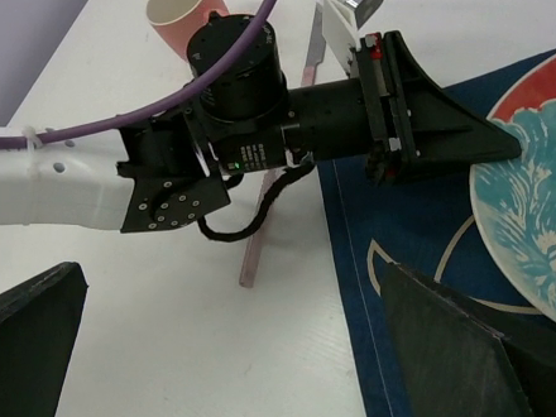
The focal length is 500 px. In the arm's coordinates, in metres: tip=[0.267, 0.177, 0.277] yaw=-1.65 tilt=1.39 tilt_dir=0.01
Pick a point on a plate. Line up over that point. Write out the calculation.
Plate: at (555, 210)
Going straight down, the gripper lands at: (399, 396)
Error right in the picture ≈ 0.126 m
Error up in the picture ≈ 0.102 m
Picture right, in the arm's axes = (cos(yaw), sin(yaw)) = (cos(-1.65), sin(-1.65)) = (-0.079, -0.997)
Picture up, in the arm's axes = (-sin(yaw), cos(yaw)) = (0.997, -0.079)
Move = error right · picture right + error up · picture up = 0.126 · (-0.079, -0.997) + 0.102 · (0.997, -0.079) = (0.092, -0.134) m
Goal = tip + move = (0.267, 0.177) + (0.092, -0.134) = (0.359, 0.043) m
Length of the move = √(0.092² + (-0.134)²) = 0.163 m
Lined up before the move (within 0.02 m)? 0.163 ≥ 0.02, so no
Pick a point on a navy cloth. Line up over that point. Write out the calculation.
Navy cloth: at (406, 224)
Going straight down, the gripper lands at: (399, 396)
Error right in the picture ≈ 0.028 m
Error up in the picture ≈ 0.133 m
Picture right, in the arm's axes = (cos(yaw), sin(yaw)) = (cos(-1.65), sin(-1.65)) = (-0.079, -0.997)
Picture up, in the arm's axes = (-sin(yaw), cos(yaw)) = (0.997, -0.079)
Move = error right · picture right + error up · picture up = 0.028 · (-0.079, -0.997) + 0.133 · (0.997, -0.079) = (0.130, -0.038) m
Goal = tip + move = (0.267, 0.177) + (0.130, -0.038) = (0.397, 0.139) m
Length of the move = √(0.130² + (-0.038)²) = 0.135 m
Lined up before the move (within 0.02 m)? 0.135 ≥ 0.02, so no
